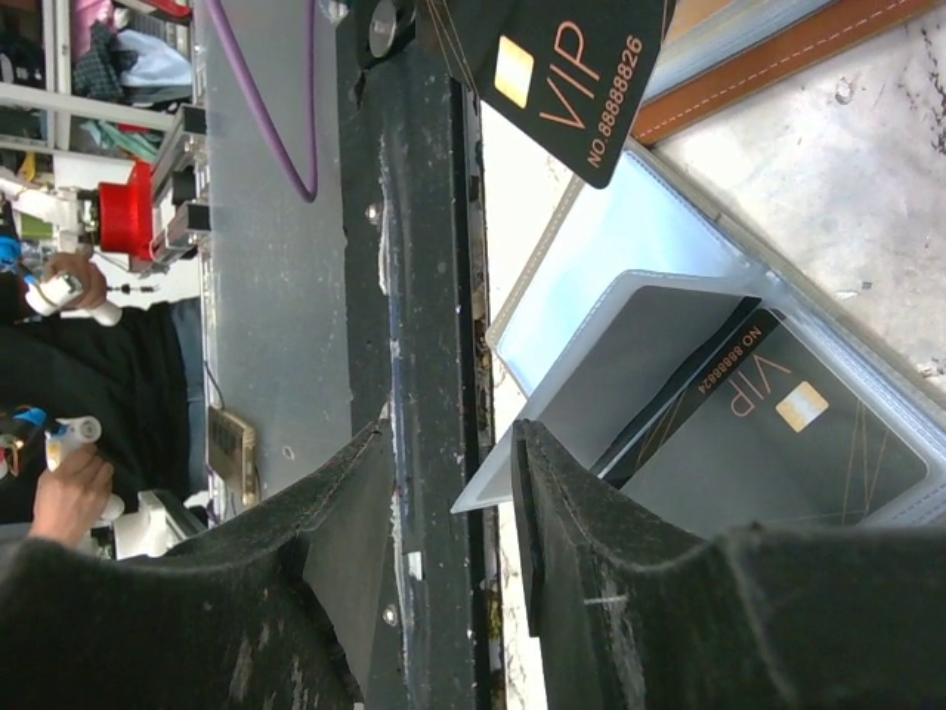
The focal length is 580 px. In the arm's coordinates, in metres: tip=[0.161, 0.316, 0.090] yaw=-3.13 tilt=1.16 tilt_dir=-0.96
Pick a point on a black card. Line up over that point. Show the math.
Black card: at (766, 440)
Where the gripper would land: (585, 420)
Offset right in the image ~ 0.047 m
Offset up in the image ~ -0.003 m
Image right, in the arm's axes = (cos(yaw), sin(yaw)) = (cos(-3.13), sin(-3.13)) = (-1.000, -0.012)
Image up, in the arm's axes = (-sin(yaw), cos(yaw)) = (0.012, -1.000)
Move = offset right * image right + offset up * image up = 0.047 * (-1.000, -0.012) + (-0.003) * (0.012, -1.000) = (-0.047, 0.002) m
Goal = tip + move = (0.161, 0.316) + (-0.047, 0.002) = (0.114, 0.318) m
Distance to move = sqrt((-0.047)**2 + 0.002**2) = 0.047 m
Lined up to begin with (within 0.02 m)? 0.047 >= 0.02, so no
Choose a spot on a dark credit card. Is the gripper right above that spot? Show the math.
Dark credit card: at (563, 67)
Where the gripper would land: (585, 420)
Offset right in the image ~ 0.054 m (as if seen from straight overhead; perspective puts the point's pixel left of the landing spot)
Offset up in the image ~ 0.068 m
Image right, in the arm's axes = (cos(yaw), sin(yaw)) = (cos(-3.13), sin(-3.13)) = (-1.000, -0.012)
Image up, in the arm's axes = (-sin(yaw), cos(yaw)) = (0.012, -1.000)
Move = offset right * image right + offset up * image up = 0.054 * (-1.000, -0.012) + 0.068 * (0.012, -1.000) = (-0.053, -0.069) m
Goal = tip + move = (0.161, 0.316) + (-0.053, -0.069) = (0.108, 0.247) m
Distance to move = sqrt((-0.053)**2 + (-0.069)**2) = 0.087 m
Lined up (within 0.02 m)? 0.087 >= 0.02, so no
